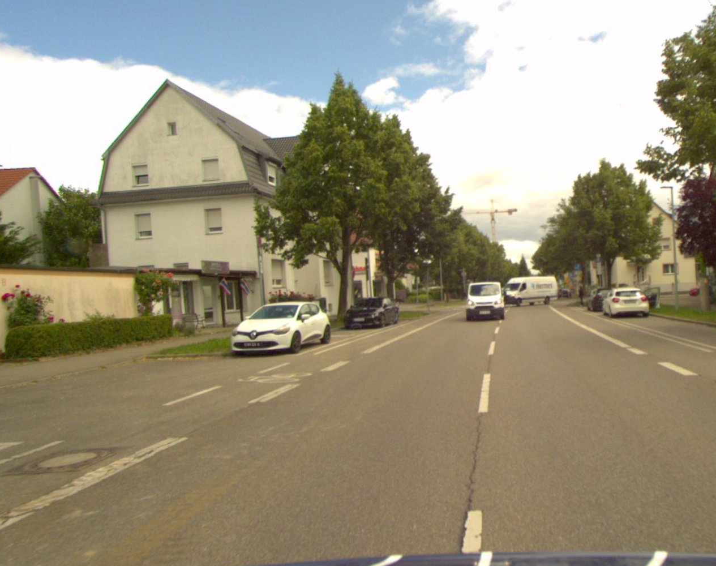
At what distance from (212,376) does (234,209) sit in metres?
20.6

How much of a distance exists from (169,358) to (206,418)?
845cm

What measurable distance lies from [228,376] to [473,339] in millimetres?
7871

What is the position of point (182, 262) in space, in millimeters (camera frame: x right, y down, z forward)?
(-9335, -1147, 33076)

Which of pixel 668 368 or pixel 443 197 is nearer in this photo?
pixel 668 368

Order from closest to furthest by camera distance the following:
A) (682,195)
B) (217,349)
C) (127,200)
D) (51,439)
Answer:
(51,439), (217,349), (682,195), (127,200)

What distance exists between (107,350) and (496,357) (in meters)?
12.1

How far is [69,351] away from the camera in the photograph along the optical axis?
16605 mm

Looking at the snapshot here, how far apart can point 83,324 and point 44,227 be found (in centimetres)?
2402

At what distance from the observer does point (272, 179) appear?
34314 mm

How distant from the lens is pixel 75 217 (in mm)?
38978

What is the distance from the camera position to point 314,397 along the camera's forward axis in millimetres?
9038

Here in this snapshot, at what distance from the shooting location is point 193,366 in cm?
1482

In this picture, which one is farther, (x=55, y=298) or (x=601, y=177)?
(x=601, y=177)

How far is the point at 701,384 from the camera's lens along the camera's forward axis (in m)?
7.12

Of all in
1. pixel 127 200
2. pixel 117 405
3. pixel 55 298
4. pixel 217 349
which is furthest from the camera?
pixel 127 200

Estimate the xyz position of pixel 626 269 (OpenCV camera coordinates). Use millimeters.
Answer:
(30611, -1595, 53366)

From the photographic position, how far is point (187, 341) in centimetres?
2176

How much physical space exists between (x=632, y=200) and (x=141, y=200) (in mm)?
33860

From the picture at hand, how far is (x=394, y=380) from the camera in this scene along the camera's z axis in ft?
33.1

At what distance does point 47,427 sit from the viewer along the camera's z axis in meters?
8.62

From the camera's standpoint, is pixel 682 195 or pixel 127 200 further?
pixel 127 200

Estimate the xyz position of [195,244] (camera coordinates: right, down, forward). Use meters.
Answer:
(-8.60, -2.18, 32.81)
